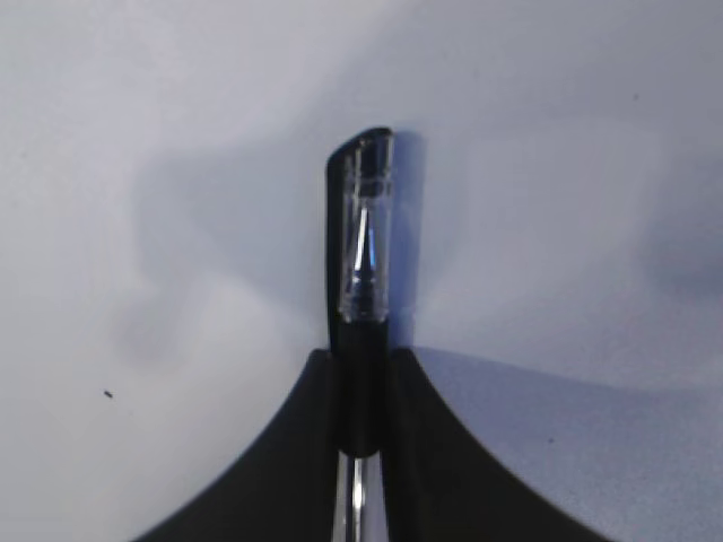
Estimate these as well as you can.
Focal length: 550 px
**Question:** Tell me the distance from the viewpoint to the pen at x=367, y=237. Report lengths in mm. A rough figure will do. Format: JSON
**Answer:** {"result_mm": 107}

**Question:** How far do you reckon pixel x=182, y=321 is from the pen at x=367, y=237? Report lengths in mm. A rough figure will do. Format: JSON
**Answer:** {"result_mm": 49}

**Question:** What is the Euclidean distance between pixel x=342, y=304 and pixel x=425, y=46? Report lengths in mm. A rough figure will do. Format: JSON
**Answer:** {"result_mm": 51}

**Question:** Tell me how far into the scene pixel x=342, y=304 sits, measured from the camera. Report lengths in mm. A rough figure will do. Format: JSON
**Answer:** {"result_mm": 111}

**Question:** What's farther from the viewpoint: pixel x=19, y=357 or pixel x=218, y=154? Format: JSON
**Answer:** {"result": "pixel x=19, y=357"}

**Question:** Ranking pixel x=425, y=46 and pixel x=182, y=321 by distance from the camera, which comes out farther? Format: JSON
**Answer:** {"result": "pixel x=182, y=321"}

**Question:** distance from camera to pixel x=133, y=287? Report lengths in mm. A rough figure will do. Format: JSON
**Answer:** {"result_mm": 125}

